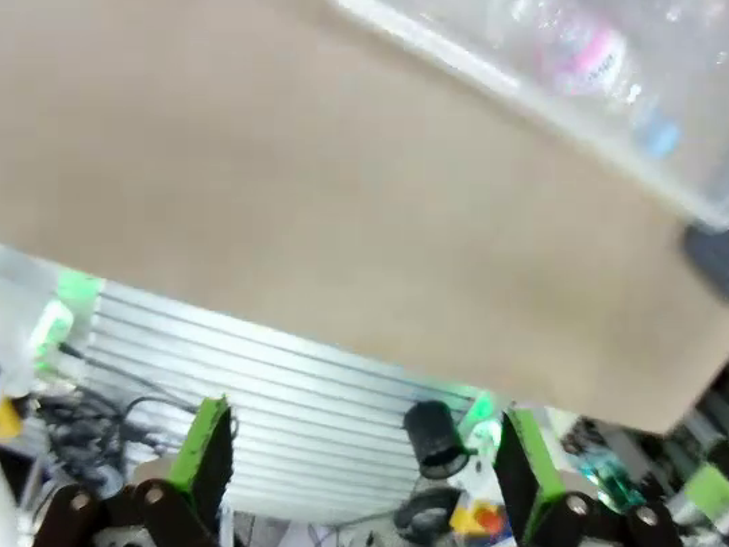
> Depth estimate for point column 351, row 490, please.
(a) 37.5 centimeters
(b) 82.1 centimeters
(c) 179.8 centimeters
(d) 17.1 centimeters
b
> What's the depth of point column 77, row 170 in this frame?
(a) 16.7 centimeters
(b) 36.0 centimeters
b
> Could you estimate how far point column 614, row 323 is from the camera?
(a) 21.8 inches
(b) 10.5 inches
a
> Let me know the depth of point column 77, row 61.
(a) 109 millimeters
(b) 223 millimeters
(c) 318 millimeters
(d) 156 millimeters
c
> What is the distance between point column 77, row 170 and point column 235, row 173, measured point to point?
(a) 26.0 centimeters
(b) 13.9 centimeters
b
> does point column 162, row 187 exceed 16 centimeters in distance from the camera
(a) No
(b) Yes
b
